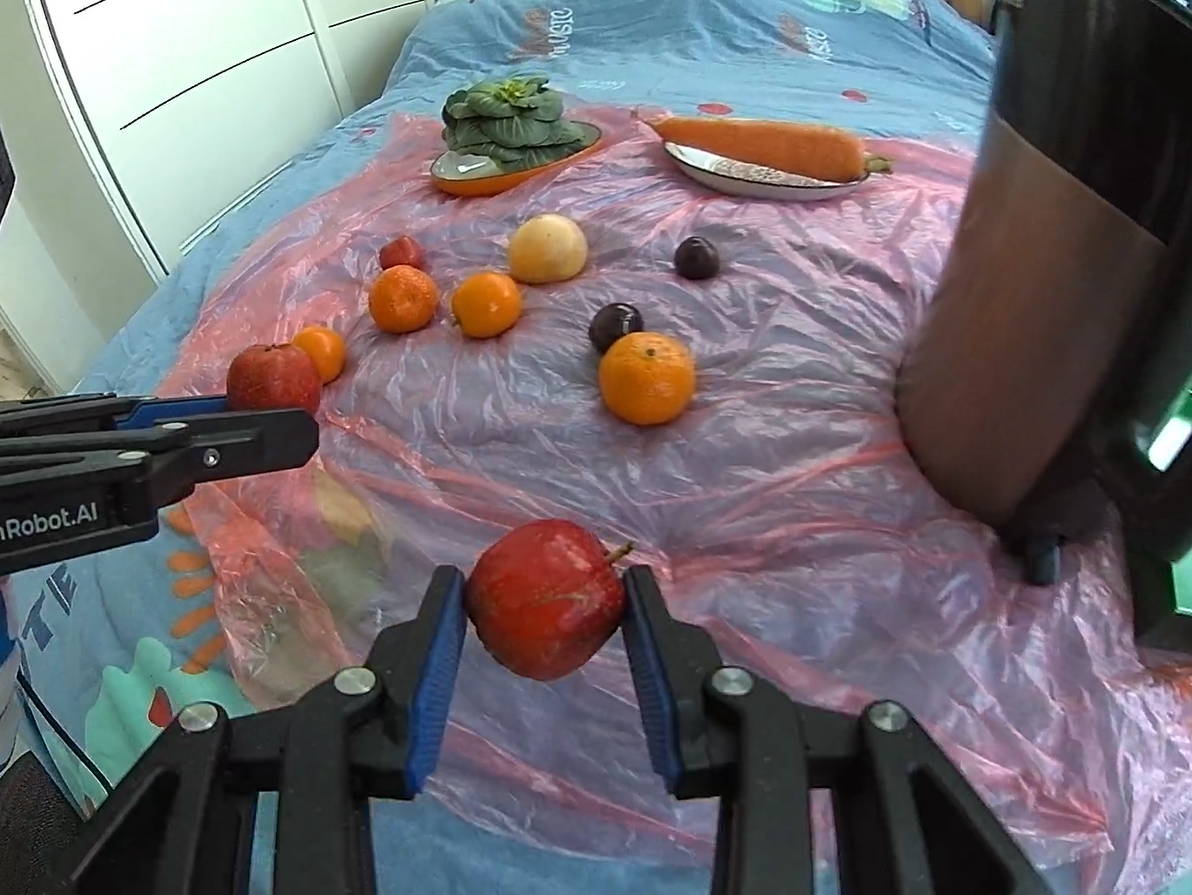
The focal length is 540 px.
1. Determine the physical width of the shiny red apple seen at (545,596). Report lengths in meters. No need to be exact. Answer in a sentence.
Measured across, the shiny red apple seen at (545,596) comes to 0.03 m.
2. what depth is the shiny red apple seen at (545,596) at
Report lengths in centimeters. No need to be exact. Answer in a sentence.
From where the picture was taken, the shiny red apple seen at (545,596) is about 10 cm away.
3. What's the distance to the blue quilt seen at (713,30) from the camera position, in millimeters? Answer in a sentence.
The blue quilt seen at (713,30) sits 756 mm from the camera.
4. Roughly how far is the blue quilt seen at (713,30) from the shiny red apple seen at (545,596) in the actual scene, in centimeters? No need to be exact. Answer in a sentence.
The straight-line distance between the blue quilt seen at (713,30) and the shiny red apple seen at (545,596) is 109 cm.
